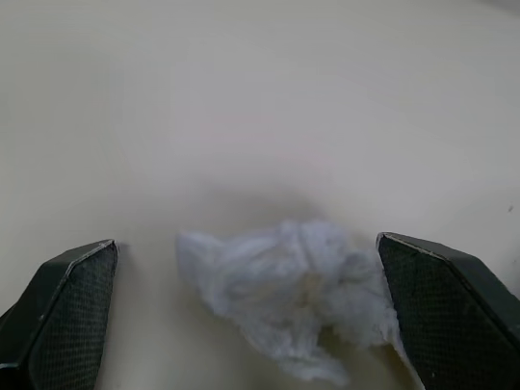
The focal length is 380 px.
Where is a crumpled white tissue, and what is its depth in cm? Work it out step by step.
Position in the image: (291, 295)
Edge pixels: (284, 221), (301, 378)
Size in pixels = sqrt((301 - 284)**2 + (378 - 221)**2) = 158 px
Physical size ~ 3.6 cm
Distance from the camera = focal length * physical size / size in pixels = 380 * 3.6 / 158 = 8.7 cm
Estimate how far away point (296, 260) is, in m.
0.086
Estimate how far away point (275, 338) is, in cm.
8.3
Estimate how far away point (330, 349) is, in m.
0.085
